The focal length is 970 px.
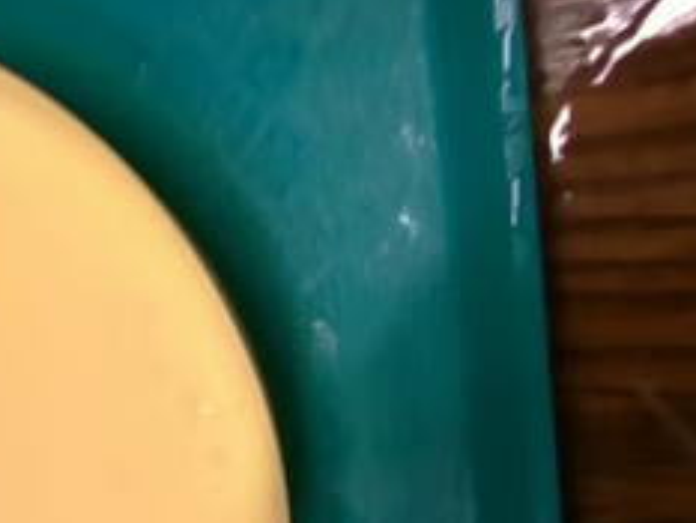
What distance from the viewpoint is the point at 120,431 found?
0.635ft

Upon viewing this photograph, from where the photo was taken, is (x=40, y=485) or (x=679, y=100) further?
(x=40, y=485)

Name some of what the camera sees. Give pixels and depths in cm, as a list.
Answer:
- tray (380, 213): 17.6 cm

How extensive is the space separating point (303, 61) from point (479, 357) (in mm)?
61

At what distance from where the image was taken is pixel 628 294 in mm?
167

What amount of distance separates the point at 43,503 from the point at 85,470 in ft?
0.05

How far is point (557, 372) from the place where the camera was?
0.17 m

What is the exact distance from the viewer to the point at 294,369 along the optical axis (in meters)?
0.18

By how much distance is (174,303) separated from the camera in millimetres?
186

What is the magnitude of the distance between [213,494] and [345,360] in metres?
0.04

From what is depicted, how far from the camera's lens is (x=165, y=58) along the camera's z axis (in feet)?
0.60

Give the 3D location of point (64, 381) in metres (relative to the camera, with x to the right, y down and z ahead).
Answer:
(-0.059, 0.025, 0.195)

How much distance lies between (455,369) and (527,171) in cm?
3.7

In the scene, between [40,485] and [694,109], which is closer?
[694,109]

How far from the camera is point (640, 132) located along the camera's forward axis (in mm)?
163

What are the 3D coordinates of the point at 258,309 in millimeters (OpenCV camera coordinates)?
(-17, 9, 185)

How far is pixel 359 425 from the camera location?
0.599 ft
